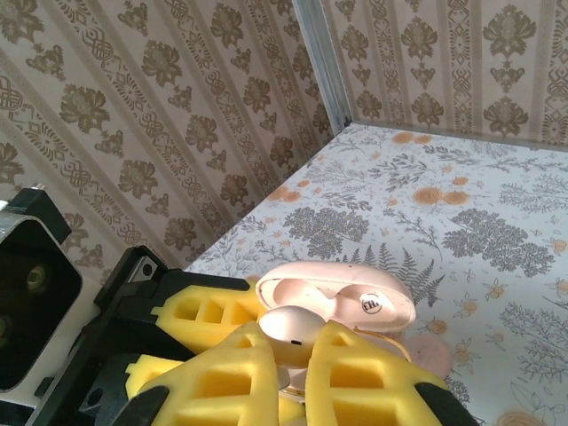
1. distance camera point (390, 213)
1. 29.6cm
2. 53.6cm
2
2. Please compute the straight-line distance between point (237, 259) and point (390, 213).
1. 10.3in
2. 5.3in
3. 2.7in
1
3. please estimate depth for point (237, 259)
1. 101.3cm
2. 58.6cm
2
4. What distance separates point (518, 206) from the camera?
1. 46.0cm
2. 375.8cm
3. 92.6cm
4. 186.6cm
1
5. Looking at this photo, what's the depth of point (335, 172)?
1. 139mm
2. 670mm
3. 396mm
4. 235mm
2
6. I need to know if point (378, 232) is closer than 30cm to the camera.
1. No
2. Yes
1
